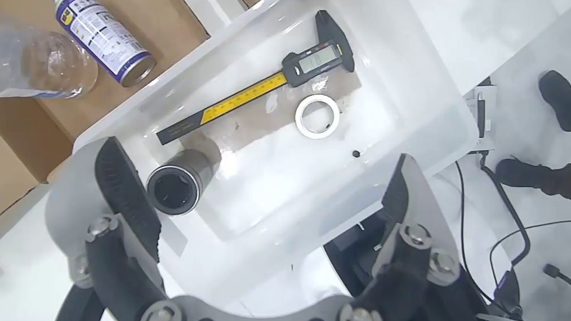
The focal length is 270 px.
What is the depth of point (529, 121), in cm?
103.8
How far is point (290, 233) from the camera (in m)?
0.335
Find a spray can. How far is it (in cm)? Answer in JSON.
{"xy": [82, 16], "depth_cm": 24.7}
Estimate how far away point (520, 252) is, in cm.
111.8
